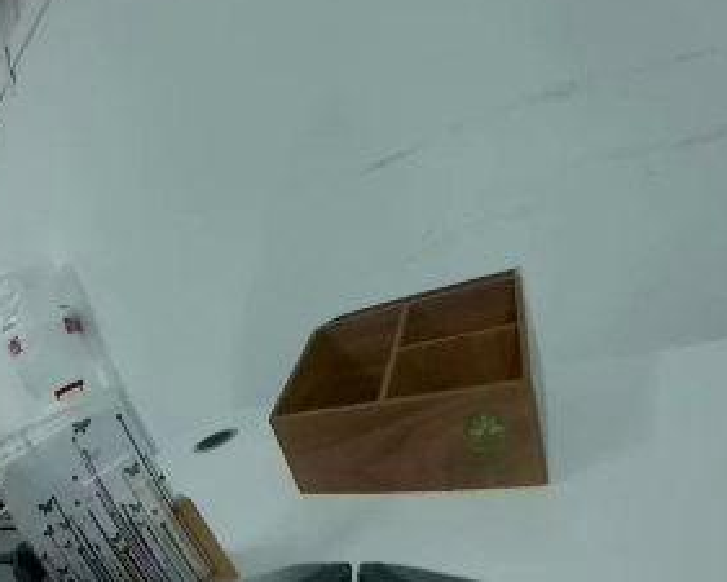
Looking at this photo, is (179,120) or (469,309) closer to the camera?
(469,309)

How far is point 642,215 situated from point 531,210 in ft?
0.508

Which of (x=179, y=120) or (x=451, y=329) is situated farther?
(x=179, y=120)

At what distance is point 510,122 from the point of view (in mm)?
544

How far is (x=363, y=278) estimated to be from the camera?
0.695 metres

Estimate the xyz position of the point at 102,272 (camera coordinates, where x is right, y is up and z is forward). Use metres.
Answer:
(-0.802, 0.083, 1.082)

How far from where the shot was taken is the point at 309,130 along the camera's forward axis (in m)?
0.685

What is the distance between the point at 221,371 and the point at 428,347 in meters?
0.768

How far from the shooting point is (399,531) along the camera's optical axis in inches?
8.44

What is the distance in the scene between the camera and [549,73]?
0.506 m

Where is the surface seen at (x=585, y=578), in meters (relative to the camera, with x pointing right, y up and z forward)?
(0.107, -0.129, 0.138)

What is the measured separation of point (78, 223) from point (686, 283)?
150.4 cm

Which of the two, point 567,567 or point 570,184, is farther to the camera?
point 570,184

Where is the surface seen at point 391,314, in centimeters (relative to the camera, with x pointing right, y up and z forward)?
(2.5, -2.0, 34.8)

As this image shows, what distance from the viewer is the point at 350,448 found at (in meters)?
0.261

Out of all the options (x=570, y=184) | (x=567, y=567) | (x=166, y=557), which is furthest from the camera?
(x=570, y=184)

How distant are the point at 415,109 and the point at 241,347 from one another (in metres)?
0.605

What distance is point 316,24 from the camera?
0.638 meters

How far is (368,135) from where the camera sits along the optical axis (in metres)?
0.640

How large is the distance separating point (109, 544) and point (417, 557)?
0.185 metres

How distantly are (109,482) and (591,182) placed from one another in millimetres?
627

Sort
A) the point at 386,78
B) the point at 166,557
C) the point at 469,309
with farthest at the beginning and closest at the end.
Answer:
the point at 386,78 > the point at 469,309 > the point at 166,557

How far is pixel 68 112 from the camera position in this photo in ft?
3.341
